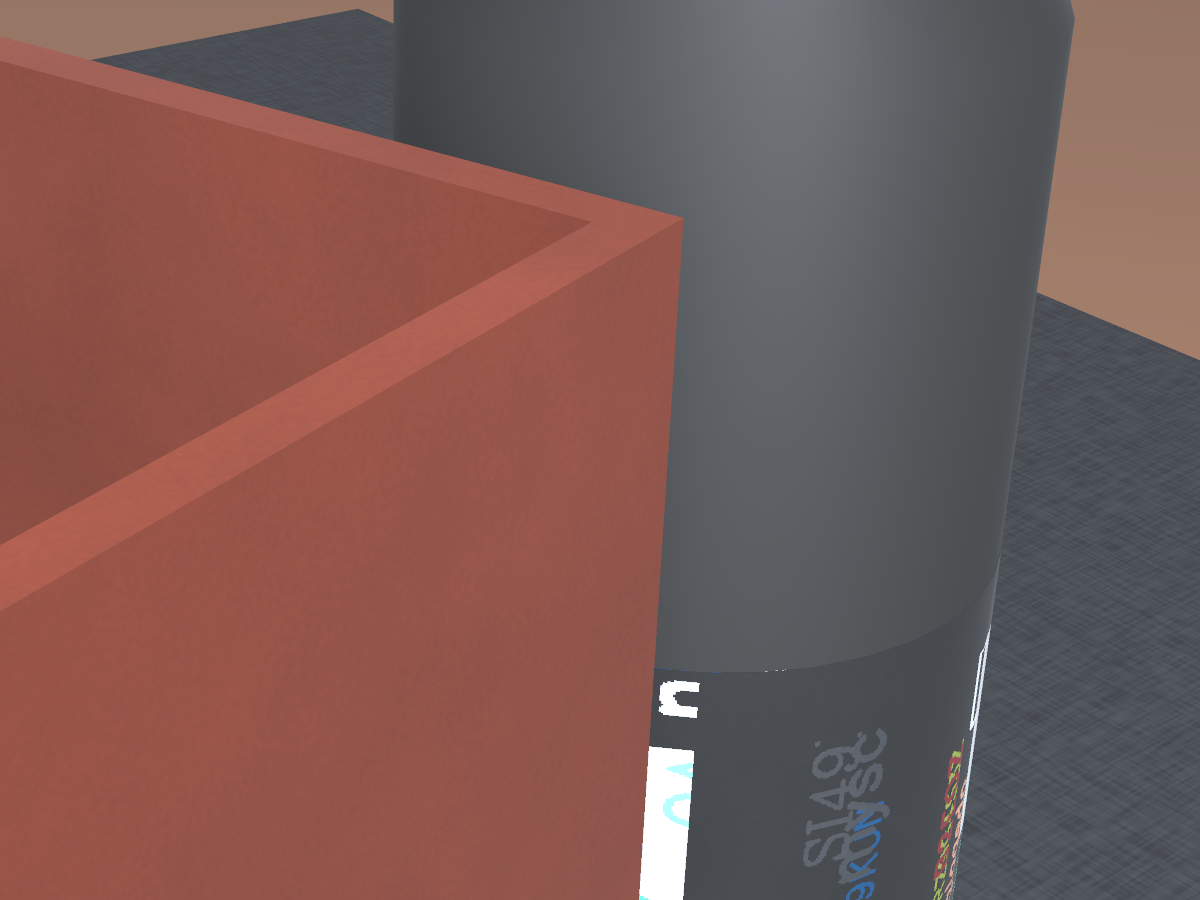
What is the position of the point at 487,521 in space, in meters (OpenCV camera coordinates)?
(-0.012, 0.007, 0.249)

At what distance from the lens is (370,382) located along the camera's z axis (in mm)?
226

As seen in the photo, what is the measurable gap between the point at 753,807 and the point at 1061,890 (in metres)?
0.23

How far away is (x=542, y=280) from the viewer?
25.0cm

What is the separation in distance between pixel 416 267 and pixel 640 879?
0.09 m

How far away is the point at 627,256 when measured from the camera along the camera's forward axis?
0.26m

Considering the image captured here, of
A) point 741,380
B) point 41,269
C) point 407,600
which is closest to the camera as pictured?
point 407,600

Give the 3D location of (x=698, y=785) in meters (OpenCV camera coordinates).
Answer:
(0.013, 0.044, 0.312)

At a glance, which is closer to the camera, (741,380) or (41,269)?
(741,380)

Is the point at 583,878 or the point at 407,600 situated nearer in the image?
the point at 407,600

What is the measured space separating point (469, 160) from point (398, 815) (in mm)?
83

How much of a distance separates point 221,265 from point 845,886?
120mm

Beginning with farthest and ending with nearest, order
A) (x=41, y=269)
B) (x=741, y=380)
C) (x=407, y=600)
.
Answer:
(x=41, y=269), (x=741, y=380), (x=407, y=600)

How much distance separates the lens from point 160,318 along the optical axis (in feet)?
1.01

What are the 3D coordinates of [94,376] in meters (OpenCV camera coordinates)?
(-0.068, -0.010, 0.319)

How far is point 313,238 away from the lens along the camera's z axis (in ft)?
0.95

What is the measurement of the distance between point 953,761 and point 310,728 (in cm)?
13.2

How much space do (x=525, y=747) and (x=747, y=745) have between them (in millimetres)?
48

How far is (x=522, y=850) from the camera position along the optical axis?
27.8cm

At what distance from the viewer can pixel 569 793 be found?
0.28m

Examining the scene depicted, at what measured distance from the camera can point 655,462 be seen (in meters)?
0.28

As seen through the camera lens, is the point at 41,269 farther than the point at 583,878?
Yes

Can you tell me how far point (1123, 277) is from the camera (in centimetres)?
321.3
